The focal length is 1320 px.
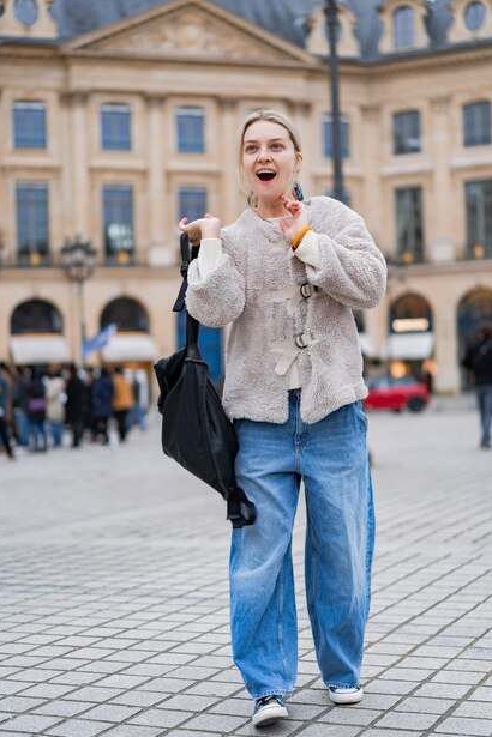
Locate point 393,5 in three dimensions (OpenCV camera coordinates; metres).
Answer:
(6.36, -15.72, 57.25)

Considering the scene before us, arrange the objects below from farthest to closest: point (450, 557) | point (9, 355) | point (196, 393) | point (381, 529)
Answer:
1. point (9, 355)
2. point (381, 529)
3. point (450, 557)
4. point (196, 393)

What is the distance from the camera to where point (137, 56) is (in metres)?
53.1

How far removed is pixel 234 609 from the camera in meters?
4.58

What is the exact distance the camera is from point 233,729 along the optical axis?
452 centimetres

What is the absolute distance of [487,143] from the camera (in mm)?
55046

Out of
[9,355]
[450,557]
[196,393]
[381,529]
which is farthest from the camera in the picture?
[9,355]

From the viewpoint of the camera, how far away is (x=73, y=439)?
2628 centimetres

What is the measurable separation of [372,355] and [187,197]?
1006 cm

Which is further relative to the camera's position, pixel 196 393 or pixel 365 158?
pixel 365 158

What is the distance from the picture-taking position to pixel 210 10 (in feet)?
177

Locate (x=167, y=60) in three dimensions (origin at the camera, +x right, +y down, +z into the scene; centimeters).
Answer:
(-318, -1247, 5353)

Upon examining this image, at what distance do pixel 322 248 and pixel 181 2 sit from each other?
5162cm

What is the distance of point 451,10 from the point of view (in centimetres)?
5631

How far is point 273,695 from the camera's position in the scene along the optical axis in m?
4.51

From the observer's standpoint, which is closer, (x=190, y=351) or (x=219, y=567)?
(x=190, y=351)

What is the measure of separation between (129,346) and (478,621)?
4653cm

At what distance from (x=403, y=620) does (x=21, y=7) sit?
50339 millimetres

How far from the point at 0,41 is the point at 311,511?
163 feet

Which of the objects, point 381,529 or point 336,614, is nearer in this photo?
point 336,614

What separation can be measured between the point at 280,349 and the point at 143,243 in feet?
161

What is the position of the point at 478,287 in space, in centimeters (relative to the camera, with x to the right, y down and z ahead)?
(961, -338, 5484)

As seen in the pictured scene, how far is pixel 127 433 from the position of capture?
29.1m
